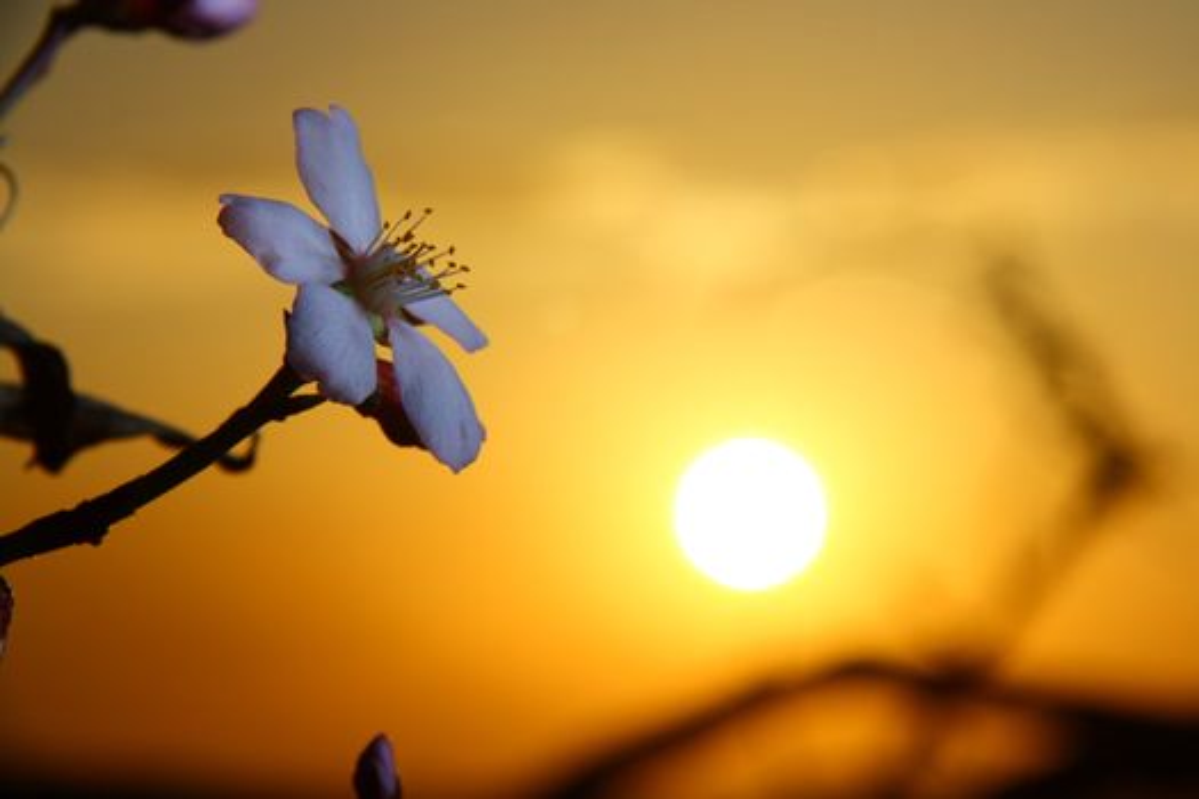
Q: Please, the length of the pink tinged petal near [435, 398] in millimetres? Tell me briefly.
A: Estimated 15 mm.
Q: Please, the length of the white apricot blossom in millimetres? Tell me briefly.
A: Estimated 38 mm.
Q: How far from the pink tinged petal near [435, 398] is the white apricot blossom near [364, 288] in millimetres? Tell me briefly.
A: Estimated: 30 mm.
